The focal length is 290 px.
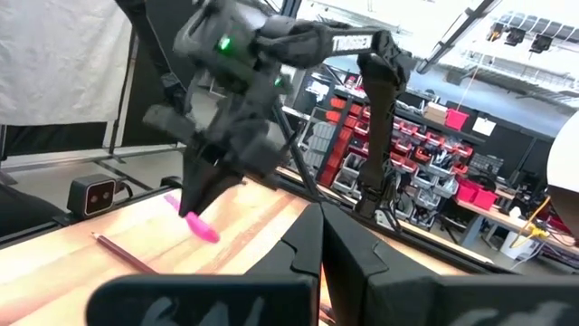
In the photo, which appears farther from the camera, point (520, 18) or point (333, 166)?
point (520, 18)

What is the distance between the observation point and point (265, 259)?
65 millimetres

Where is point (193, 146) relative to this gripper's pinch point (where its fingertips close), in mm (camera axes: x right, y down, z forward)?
(-117, -38, 211)

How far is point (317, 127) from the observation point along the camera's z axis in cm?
273.6

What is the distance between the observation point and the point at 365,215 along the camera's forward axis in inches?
27.90

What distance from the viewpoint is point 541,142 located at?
3395 millimetres

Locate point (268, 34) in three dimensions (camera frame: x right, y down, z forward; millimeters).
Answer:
(-26, -150, 338)

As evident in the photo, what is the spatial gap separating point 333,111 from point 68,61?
200.9cm

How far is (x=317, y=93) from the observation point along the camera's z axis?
14.215 ft

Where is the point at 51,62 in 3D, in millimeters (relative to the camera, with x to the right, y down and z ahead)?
(-1477, -626, 1789)

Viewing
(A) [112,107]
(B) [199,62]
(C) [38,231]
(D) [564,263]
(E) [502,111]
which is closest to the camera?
(B) [199,62]

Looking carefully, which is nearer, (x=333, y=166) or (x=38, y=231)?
(x=38, y=231)

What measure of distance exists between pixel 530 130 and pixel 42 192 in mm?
4762

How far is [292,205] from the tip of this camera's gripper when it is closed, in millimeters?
563

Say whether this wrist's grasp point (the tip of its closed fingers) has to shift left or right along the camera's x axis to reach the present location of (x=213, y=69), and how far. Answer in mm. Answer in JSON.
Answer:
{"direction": "left", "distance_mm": 89}

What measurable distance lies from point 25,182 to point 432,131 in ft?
8.611

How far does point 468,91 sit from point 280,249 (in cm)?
468.1

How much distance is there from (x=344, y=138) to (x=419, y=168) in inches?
26.33

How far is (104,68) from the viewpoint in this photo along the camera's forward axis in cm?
209.8

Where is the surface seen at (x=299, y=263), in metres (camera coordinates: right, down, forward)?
(0.002, 0.021, 0.062)

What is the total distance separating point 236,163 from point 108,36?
7.486ft

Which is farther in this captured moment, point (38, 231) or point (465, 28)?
point (465, 28)

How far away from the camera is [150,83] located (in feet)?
8.180

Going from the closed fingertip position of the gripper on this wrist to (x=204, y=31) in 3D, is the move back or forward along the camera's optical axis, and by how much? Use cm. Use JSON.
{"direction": "forward", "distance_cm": 18.3}

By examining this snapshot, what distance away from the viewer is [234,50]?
1.014 feet

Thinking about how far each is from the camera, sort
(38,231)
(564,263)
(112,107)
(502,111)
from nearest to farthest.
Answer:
(38,231) → (112,107) → (564,263) → (502,111)

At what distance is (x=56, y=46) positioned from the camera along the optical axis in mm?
1783
